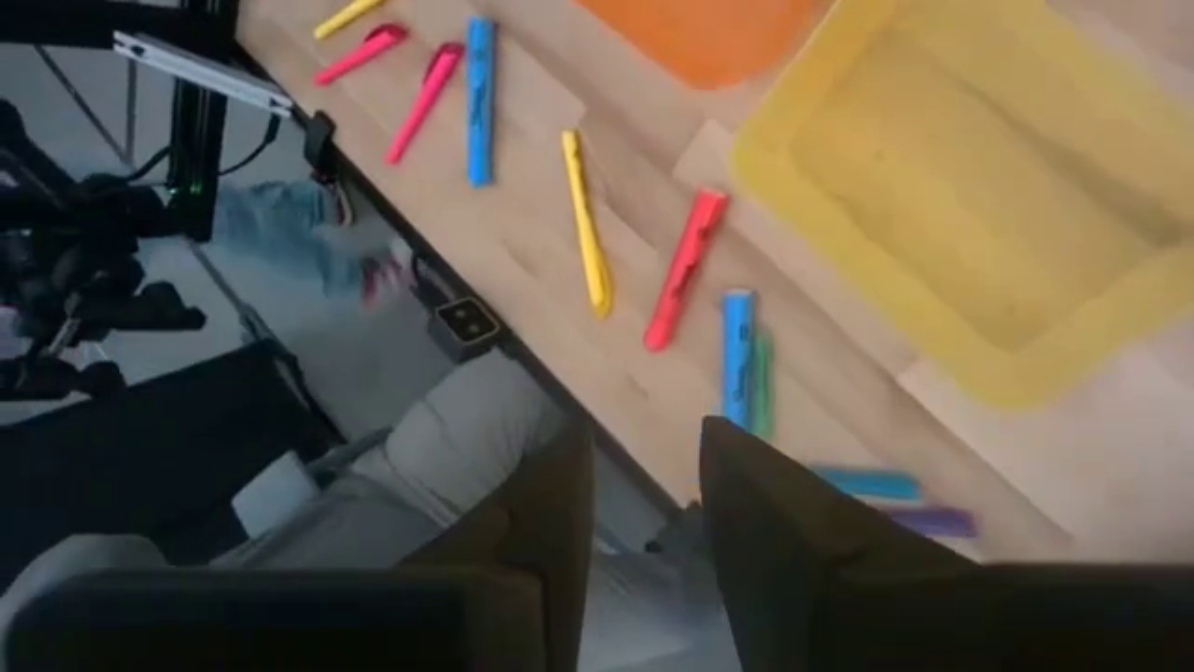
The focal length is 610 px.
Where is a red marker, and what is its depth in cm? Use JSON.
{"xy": [711, 202], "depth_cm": 37.5}
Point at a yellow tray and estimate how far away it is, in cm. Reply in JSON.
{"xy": [959, 146], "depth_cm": 30.8}
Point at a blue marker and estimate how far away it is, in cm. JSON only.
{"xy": [478, 73], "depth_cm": 44.8}
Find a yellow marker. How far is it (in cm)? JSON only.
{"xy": [590, 249], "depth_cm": 44.6}
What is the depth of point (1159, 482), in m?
0.304
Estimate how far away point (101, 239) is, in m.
0.674
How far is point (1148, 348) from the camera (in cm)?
29.0
